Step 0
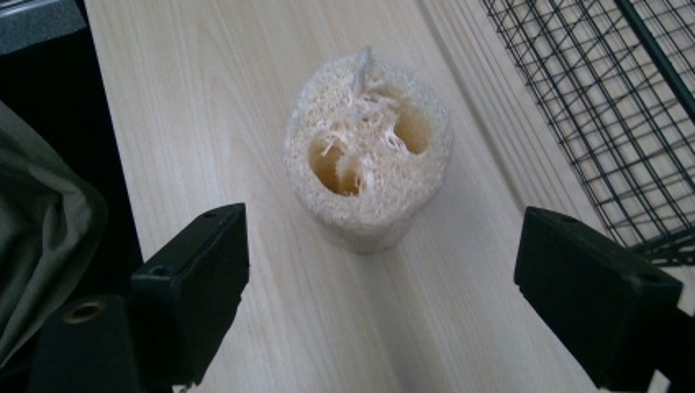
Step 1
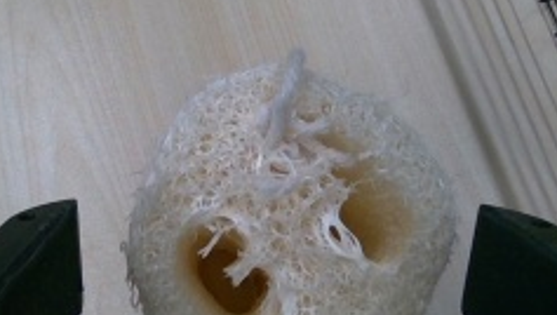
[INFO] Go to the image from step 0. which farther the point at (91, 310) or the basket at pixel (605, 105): the basket at pixel (605, 105)
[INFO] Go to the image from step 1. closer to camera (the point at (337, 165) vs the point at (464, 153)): the point at (337, 165)
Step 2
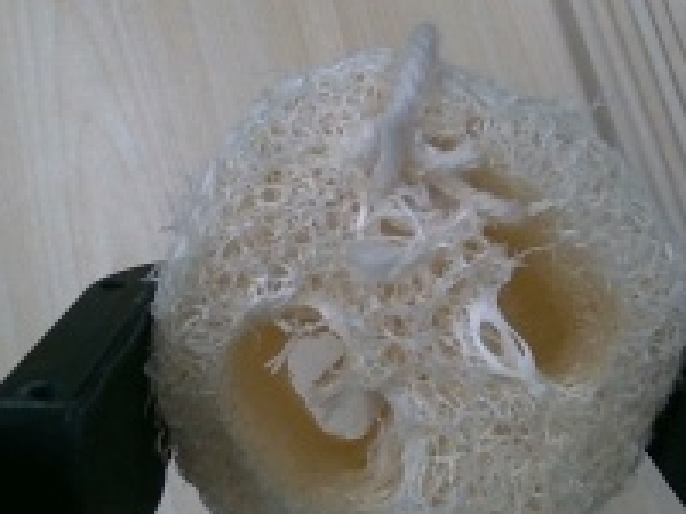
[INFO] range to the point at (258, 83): 21.7 cm
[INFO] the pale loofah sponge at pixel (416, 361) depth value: 6.9 cm
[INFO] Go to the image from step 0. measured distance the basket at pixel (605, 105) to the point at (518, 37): 6.6 cm
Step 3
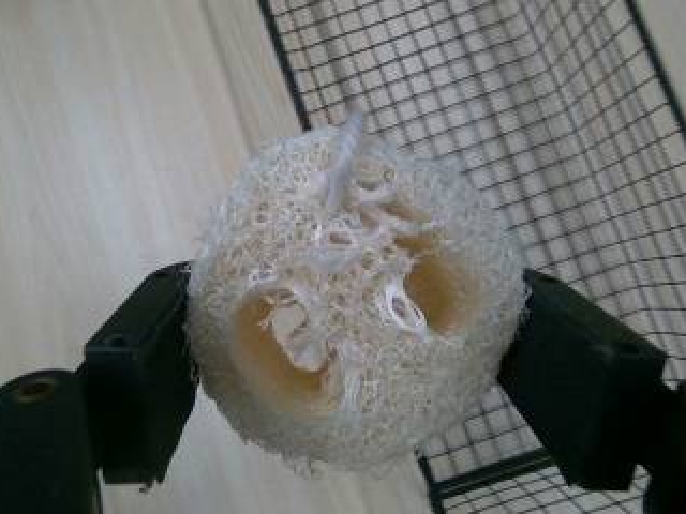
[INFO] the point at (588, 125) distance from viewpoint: 27.8 cm
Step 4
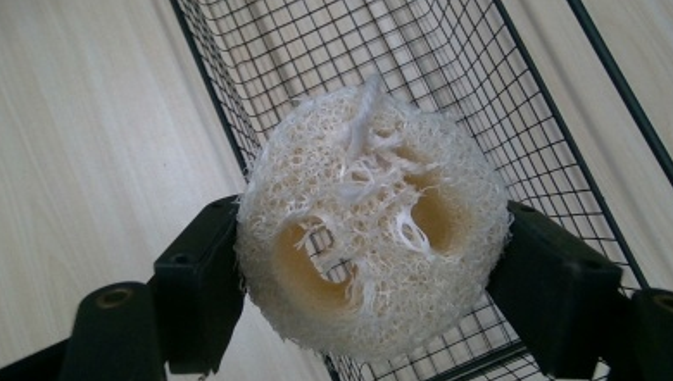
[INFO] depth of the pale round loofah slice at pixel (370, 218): 6.9 cm
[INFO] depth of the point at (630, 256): 17.0 cm
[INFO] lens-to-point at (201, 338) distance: 6.8 cm
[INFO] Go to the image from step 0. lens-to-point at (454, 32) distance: 22.4 cm
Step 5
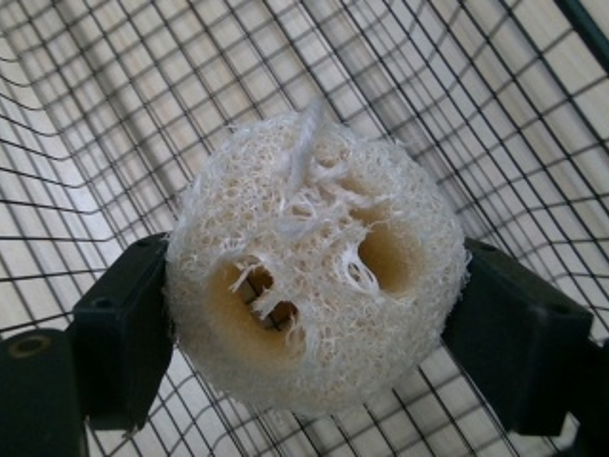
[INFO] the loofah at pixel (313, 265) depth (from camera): 7.0 cm
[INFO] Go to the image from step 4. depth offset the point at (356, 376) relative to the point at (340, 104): 17.6 cm
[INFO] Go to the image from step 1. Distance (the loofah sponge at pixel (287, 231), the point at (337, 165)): 1.5 cm
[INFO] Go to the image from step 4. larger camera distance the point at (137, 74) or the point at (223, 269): the point at (137, 74)
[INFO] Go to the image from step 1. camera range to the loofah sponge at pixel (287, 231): 9.5 cm
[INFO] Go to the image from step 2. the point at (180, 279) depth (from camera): 7.3 cm
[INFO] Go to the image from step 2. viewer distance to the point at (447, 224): 6.9 cm
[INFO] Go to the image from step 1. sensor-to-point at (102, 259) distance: 17.0 cm
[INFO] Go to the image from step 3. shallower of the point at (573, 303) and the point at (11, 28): the point at (573, 303)
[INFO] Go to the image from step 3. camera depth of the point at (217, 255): 7.0 cm
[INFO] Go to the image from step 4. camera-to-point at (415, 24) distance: 26.2 cm
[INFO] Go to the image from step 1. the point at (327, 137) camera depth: 9.6 cm
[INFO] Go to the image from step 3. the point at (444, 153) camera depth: 27.6 cm
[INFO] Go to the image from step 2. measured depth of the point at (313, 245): 6.9 cm
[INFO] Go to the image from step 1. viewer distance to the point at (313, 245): 9.6 cm
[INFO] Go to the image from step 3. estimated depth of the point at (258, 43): 28.1 cm
